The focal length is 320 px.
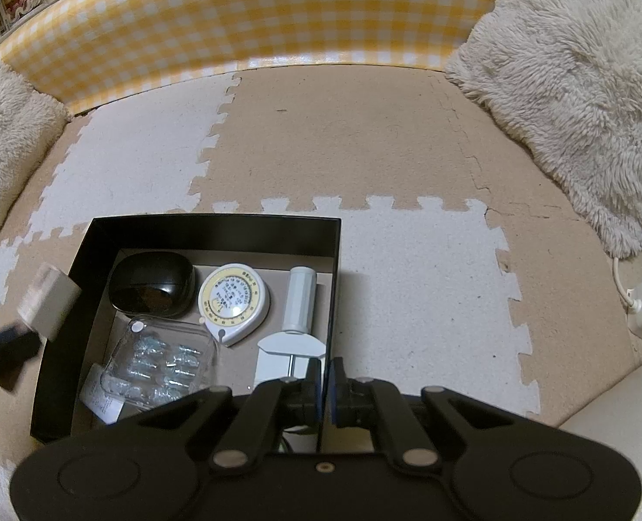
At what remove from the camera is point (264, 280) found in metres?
0.246

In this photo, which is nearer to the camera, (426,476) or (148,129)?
(426,476)

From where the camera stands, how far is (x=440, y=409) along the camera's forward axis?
0.235ft

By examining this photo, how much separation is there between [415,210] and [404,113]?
0.505ft

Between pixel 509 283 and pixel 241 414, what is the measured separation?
24.5cm

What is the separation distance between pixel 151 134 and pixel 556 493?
478mm

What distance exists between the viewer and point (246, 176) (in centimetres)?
30.9

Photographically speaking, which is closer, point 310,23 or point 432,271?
point 432,271

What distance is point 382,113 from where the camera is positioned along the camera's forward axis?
353mm

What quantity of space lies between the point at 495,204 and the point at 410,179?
0.088 m

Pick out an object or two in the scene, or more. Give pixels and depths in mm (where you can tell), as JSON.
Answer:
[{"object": "tape measure", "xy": [233, 302], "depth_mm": 220}, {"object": "black case", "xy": [152, 284], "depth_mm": 220}, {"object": "clear blister case", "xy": [165, 362]}, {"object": "yellow checked bumper", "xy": [243, 33], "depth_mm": 373}]

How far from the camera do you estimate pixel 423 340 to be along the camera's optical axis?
22.0 cm

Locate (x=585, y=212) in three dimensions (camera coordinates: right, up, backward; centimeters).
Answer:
(28.8, 6.0, -26.4)

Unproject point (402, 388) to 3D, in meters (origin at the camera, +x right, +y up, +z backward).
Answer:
(0.056, -0.087, -0.204)

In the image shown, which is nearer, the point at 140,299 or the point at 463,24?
the point at 140,299

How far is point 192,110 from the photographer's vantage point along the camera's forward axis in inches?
15.16

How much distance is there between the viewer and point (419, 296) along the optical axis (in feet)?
0.778

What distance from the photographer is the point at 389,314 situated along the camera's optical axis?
23.1 cm
